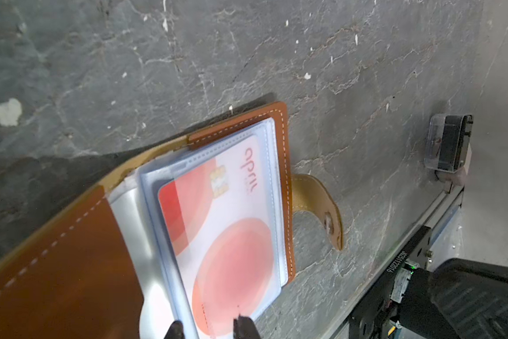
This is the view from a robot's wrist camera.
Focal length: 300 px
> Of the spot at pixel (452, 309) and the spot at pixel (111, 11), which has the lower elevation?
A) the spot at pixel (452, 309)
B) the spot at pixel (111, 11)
B
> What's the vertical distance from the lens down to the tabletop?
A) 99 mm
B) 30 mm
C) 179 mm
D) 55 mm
A
